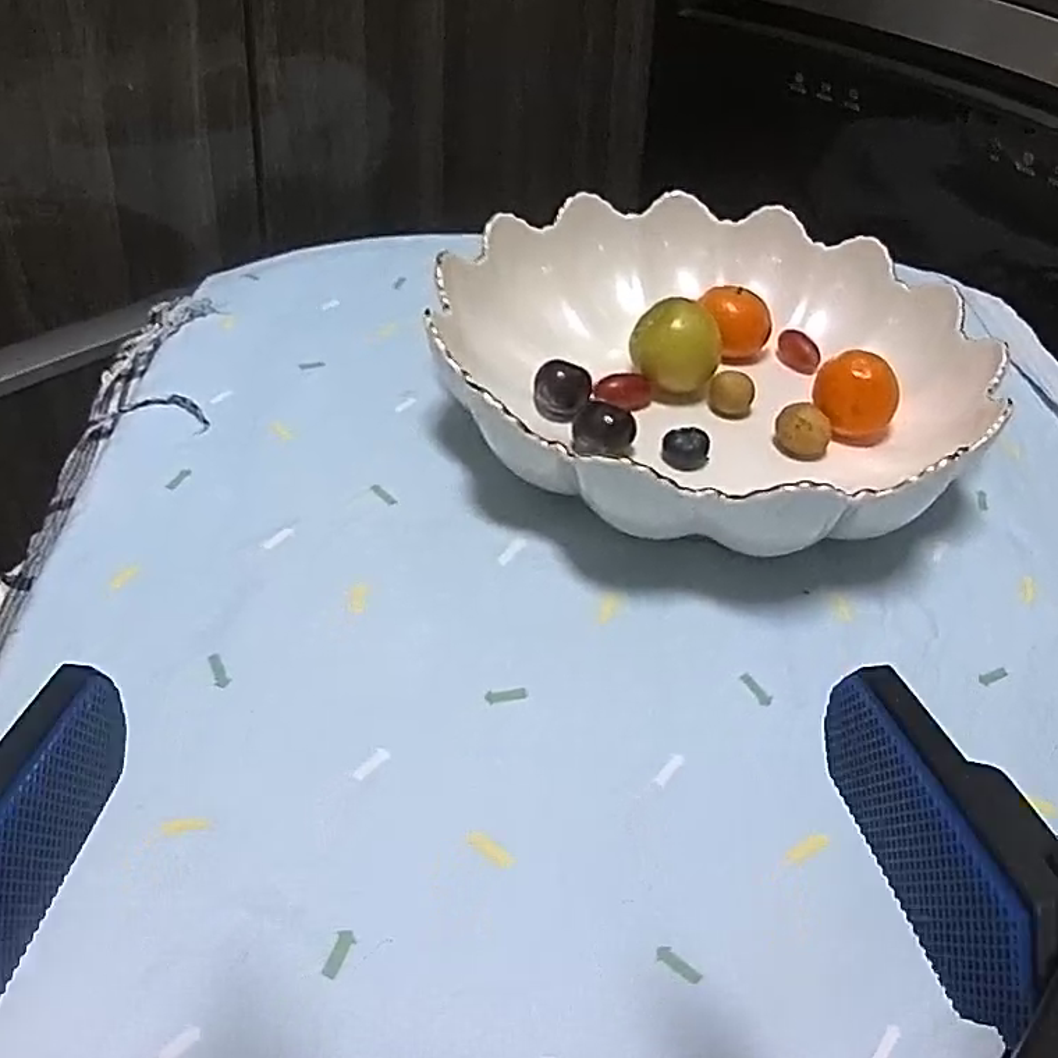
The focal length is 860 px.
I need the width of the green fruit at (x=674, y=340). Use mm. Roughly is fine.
It measures about 45 mm.
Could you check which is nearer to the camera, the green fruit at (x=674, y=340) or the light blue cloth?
The light blue cloth is closer to the camera.
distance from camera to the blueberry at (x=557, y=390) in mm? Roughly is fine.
The camera is 410 mm from the blueberry at (x=557, y=390).
